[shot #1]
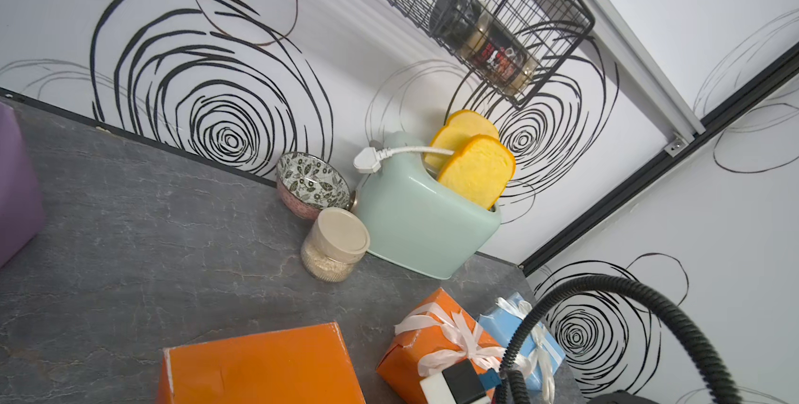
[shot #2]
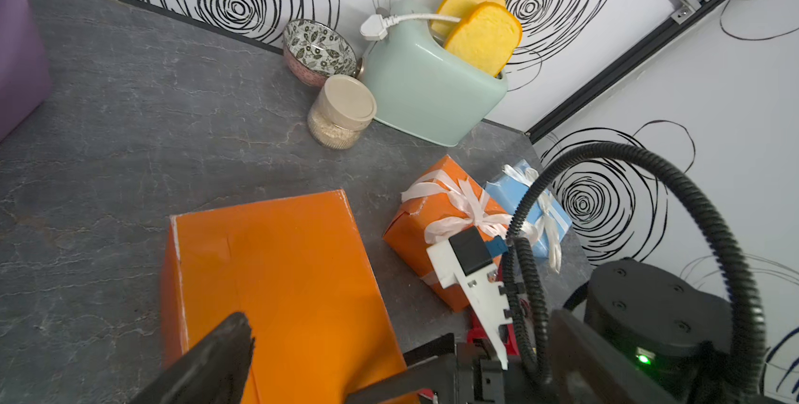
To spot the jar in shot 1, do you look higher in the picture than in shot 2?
no
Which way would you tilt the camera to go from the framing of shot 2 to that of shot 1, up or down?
up
